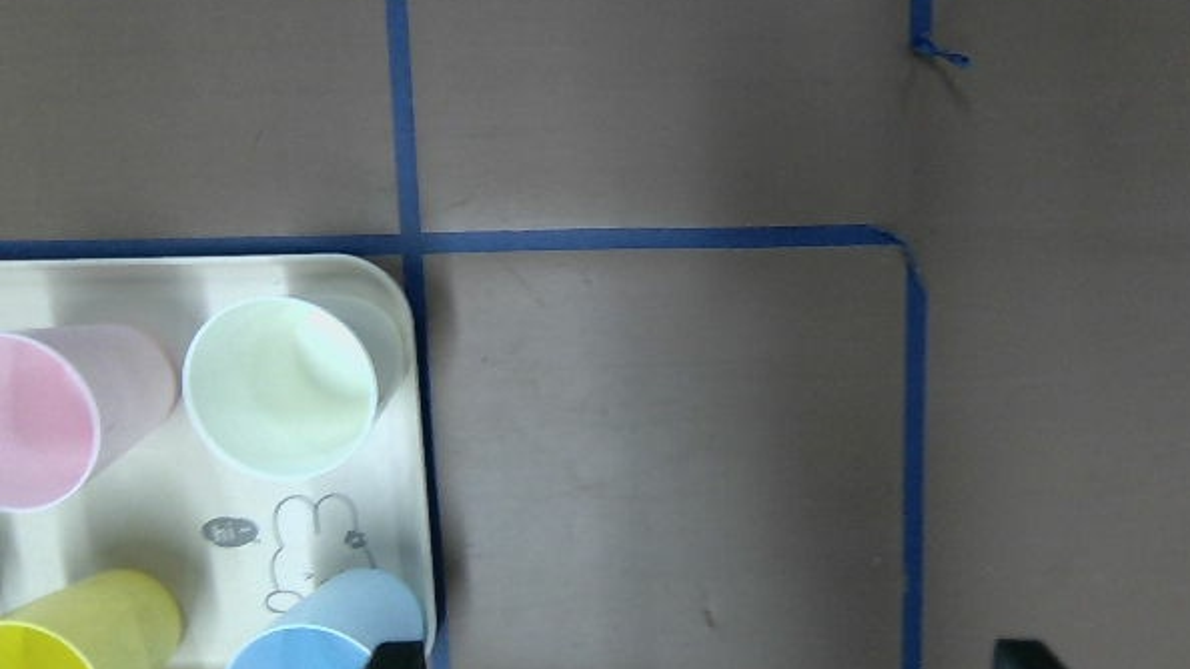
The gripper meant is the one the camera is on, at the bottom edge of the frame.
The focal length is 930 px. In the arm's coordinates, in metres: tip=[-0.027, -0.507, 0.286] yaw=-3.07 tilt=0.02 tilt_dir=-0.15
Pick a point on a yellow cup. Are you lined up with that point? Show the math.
Yellow cup: at (87, 647)
Going straight down, the gripper lands at: (688, 378)
Error right in the picture ≈ -0.261 m
Error up in the picture ≈ -0.101 m
Picture right, in the arm's axes = (cos(yaw), sin(yaw)) = (cos(-3.07), sin(-3.07)) = (-0.997, -0.072)
Picture up, in the arm's axes = (-sin(yaw), cos(yaw)) = (0.072, -0.997)
Move = error right · picture right + error up · picture up = -0.261 · (-0.997, -0.072) + (-0.101) · (0.072, -0.997) = (0.253, 0.119) m
New position = tip + move = (-0.027, -0.507) + (0.253, 0.119) = (0.226, -0.388) m
Distance to move = √(0.253² + 0.119²) = 0.280 m
Lined up (within 0.02 m)? 0.280 ≥ 0.02, so no
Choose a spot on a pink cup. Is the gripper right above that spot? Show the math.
Pink cup: at (83, 371)
Going straight down, the gripper lands at: (688, 378)
Error right in the picture ≈ -0.247 m
Error up in the picture ≈ 0.020 m
Picture right, in the arm's axes = (cos(yaw), sin(yaw)) = (cos(-3.07), sin(-3.07)) = (-0.997, -0.072)
Picture up, in the arm's axes = (-sin(yaw), cos(yaw)) = (0.072, -0.997)
Move = error right · picture right + error up · picture up = -0.247 · (-0.997, -0.072) + 0.020 · (0.072, -0.997) = (0.248, -0.002) m
New position = tip + move = (-0.027, -0.507) + (0.248, -0.002) = (0.221, -0.509) m
Distance to move = √(0.248² + (-0.002)²) = 0.248 m
Lined up (within 0.02 m)? 0.248 ≥ 0.02, so no
